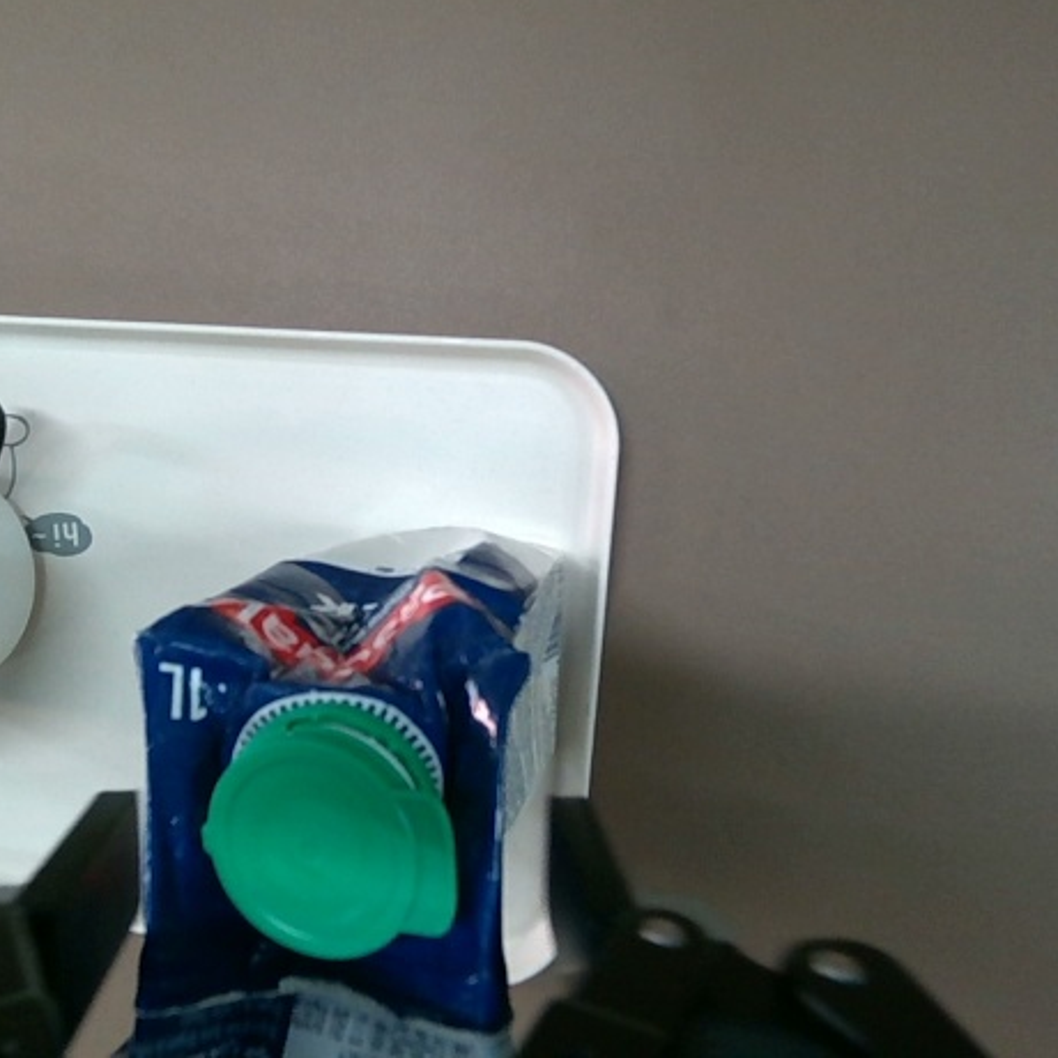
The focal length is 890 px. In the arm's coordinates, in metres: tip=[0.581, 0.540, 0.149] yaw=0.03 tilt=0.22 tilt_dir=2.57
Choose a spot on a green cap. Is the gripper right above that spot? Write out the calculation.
Green cap: at (330, 845)
Where the gripper would land: (351, 833)
Gap right in the picture ≈ 0.009 m (as if seen from straight overhead; perspective puts the point's pixel left of the landing spot)
Gap up in the picture ≈ 0.017 m
Picture right, in the arm's axes = (cos(yaw), sin(yaw)) = (cos(0.03), sin(0.03)) = (1.000, 0.030)
Picture up, in the arm's axes = (-sin(yaw), cos(yaw)) = (-0.030, 1.000)
Move = gap right × picture right + gap up × picture up = 0.009 × (1.000, 0.030) + 0.017 × (-0.030, 1.000) = (0.008, 0.017) m
New position = tip + move = (0.581, 0.540) + (0.008, 0.017) = (0.589, 0.557) m
Length of the move = √(0.008² + 0.017²) = 0.019 m
Lined up (within 0.02 m)? 0.019 < 0.02, so yes
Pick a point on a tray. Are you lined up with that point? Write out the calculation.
Tray: at (187, 458)
Where the gripper would land: (351, 833)
Gap right in the picture ≈ -0.096 m
Gap up in the picture ≈ 0.081 m
Picture right, in the arm's axes = (cos(yaw), sin(yaw)) = (cos(0.03), sin(0.03)) = (1.000, 0.030)
Picture up, in the arm's axes = (-sin(yaw), cos(yaw)) = (-0.030, 1.000)
Move = gap right × picture right + gap up × picture up = -0.096 × (1.000, 0.030) + 0.081 × (-0.030, 1.000) = (-0.098, 0.078) m
New position = tip + move = (0.581, 0.540) + (-0.098, 0.078) = (0.483, 0.618) m
Length of the move = √((-0.098)² + 0.078²) = 0.125 m
Lined up (within 0.02 m)? 0.125 ≥ 0.02, so no
